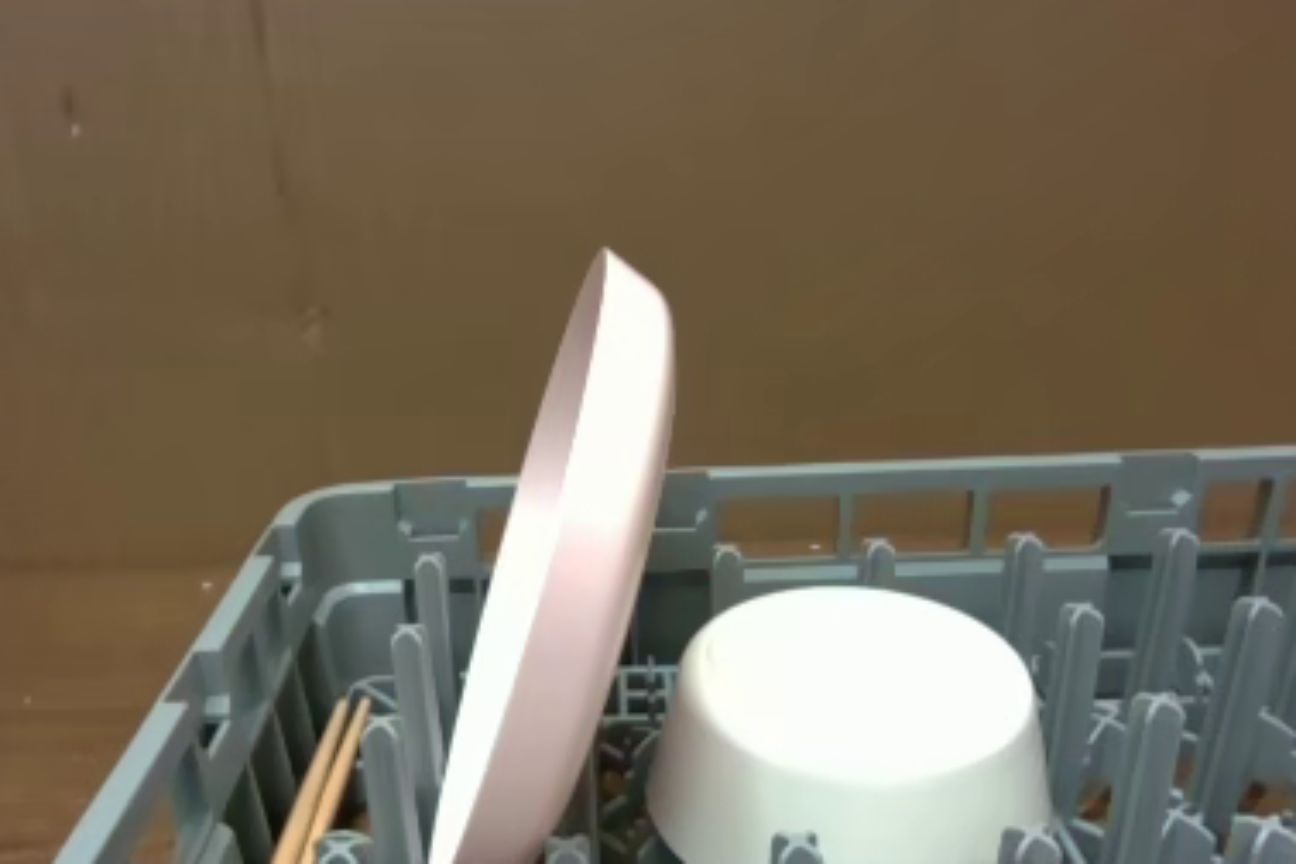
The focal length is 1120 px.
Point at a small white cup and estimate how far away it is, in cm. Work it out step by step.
Location: (852, 728)
Edge pixels: (672, 709), (1048, 803)
Size in pixels = sqrt((1048 - 672)^2 + (803 - 709)^2) = 388 px
Actual size ≈ 10.2 cm
Depth = focal length * actual size / size in pixels = 1120 * 10.2 / 388 = 29.4 cm
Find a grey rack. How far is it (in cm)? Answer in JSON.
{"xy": [1218, 694], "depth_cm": 35.4}
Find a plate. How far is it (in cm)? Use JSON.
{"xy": [591, 474], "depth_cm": 22.9}
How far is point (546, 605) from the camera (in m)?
0.226
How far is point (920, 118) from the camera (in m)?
0.531
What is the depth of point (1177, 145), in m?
0.532
